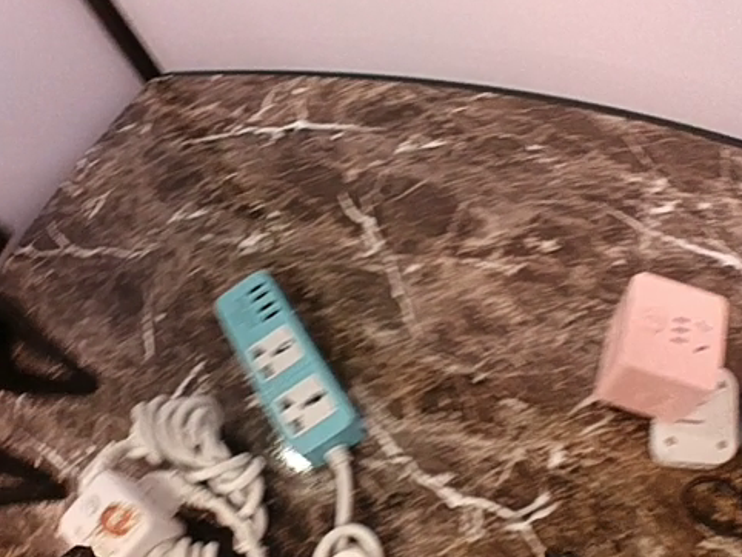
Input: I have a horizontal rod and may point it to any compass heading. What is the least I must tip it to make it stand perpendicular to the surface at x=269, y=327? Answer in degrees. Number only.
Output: 90
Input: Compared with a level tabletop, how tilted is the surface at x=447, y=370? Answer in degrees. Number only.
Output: 0
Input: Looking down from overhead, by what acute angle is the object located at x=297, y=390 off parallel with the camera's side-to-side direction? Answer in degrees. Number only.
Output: 58
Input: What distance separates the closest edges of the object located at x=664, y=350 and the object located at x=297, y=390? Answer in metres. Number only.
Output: 0.149
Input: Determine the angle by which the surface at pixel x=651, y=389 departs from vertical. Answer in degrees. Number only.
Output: 1
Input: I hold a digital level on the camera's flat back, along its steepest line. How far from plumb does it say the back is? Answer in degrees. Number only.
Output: 53
